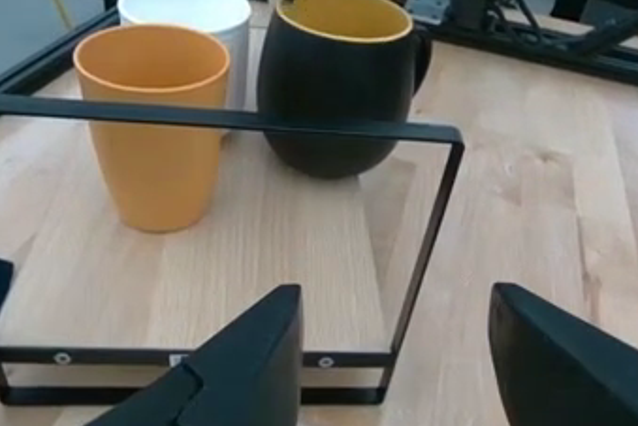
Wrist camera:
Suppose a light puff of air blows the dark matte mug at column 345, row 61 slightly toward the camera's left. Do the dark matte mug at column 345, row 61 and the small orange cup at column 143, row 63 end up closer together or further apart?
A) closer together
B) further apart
A) closer together
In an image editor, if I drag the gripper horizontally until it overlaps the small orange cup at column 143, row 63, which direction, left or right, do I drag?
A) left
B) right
A) left
